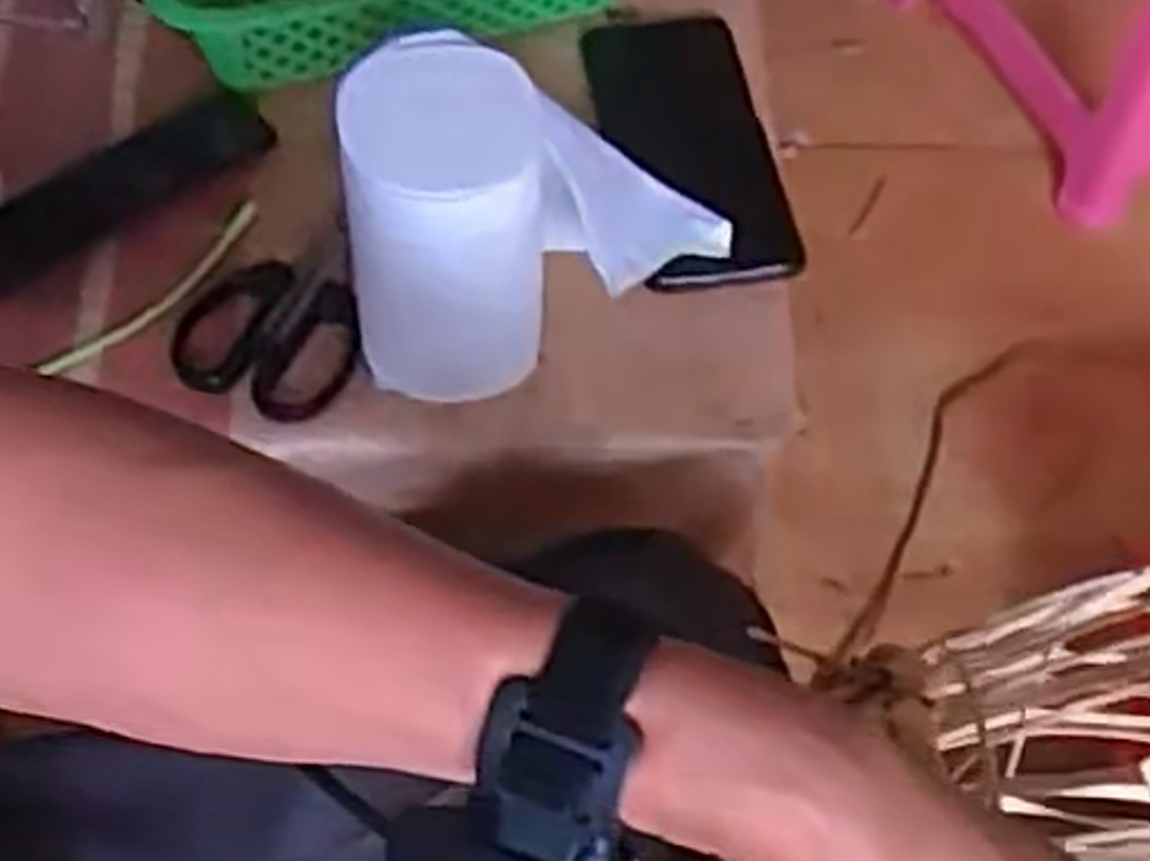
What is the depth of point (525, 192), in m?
0.54
